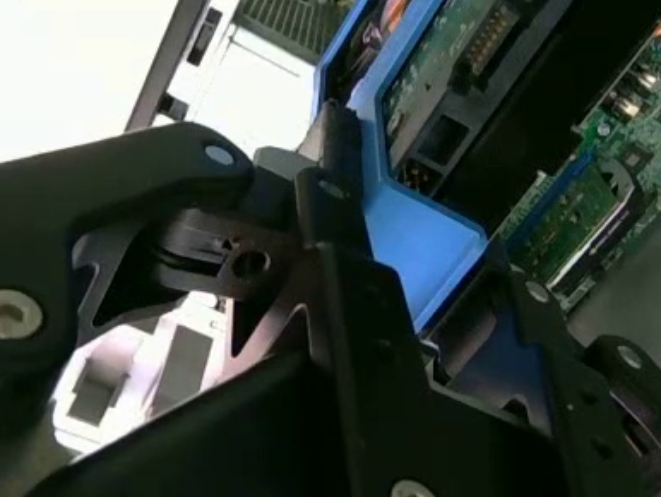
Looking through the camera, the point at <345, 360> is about 7.7 centimetres away.
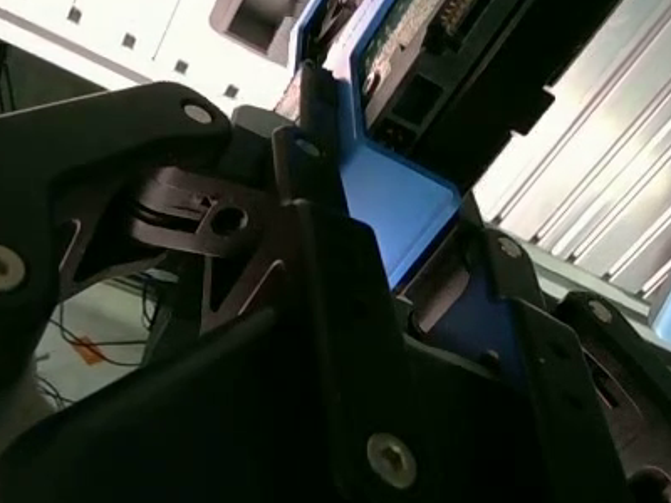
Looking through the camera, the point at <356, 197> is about 13.2 centimetres away.
